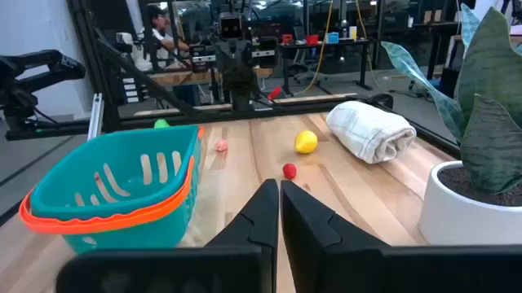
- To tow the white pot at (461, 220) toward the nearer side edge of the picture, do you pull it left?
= no
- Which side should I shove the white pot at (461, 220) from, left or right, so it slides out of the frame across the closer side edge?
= left
